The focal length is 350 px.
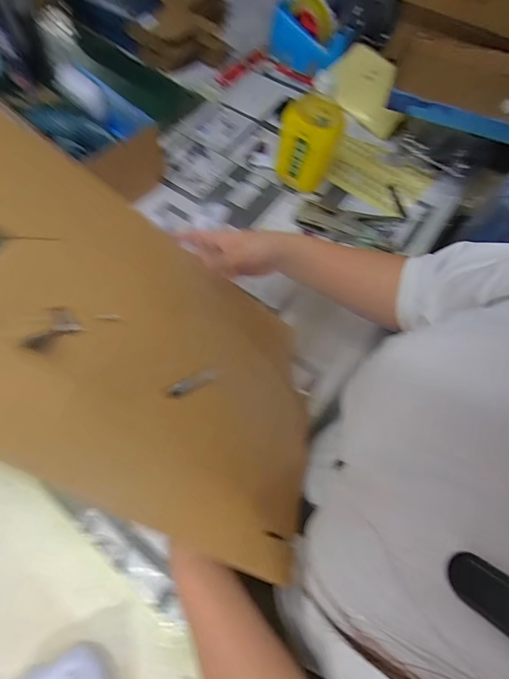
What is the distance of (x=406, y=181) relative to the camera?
686 mm

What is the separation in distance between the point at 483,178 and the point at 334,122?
13.44 inches

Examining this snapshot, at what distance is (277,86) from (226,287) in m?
0.682

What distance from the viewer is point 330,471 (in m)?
0.283

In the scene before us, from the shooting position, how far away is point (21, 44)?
2.375ft

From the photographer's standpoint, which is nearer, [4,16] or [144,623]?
[144,623]

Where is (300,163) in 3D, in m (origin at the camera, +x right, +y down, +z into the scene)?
(0.082, -0.317, 0.605)

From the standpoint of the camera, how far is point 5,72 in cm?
73.9

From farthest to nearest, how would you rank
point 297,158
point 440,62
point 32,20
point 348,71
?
point 32,20
point 348,71
point 440,62
point 297,158

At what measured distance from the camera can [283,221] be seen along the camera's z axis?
647 mm

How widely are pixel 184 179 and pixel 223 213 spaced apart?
151 mm

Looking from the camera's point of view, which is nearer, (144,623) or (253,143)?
(144,623)

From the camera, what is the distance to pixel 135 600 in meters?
0.429

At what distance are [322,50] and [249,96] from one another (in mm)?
192

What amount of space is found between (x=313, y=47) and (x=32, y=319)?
2.894 ft

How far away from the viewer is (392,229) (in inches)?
25.30

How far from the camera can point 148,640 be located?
414 millimetres

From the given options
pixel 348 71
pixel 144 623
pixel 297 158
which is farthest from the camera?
pixel 348 71

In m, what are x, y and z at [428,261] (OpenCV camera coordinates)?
(0.184, -0.085, 0.374)

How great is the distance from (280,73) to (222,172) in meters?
0.359

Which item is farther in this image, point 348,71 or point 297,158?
point 348,71

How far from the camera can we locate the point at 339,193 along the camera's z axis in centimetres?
68.1

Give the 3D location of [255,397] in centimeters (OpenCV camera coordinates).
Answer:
(0.1, 5.9, 39.0)
